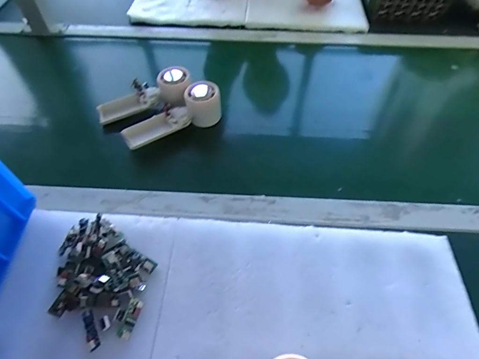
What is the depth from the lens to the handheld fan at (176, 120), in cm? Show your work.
Opposite edges: (120, 131), (220, 101)
Real size across the view ≈ 16.8 cm
Size in the image = √((220 − 120)² + (131 − 101)²) = 104 px
Focal length ≈ 330 px
Depth = focal length × real size / size in the image = 330 × 16.8 / 104 = 53.3 cm
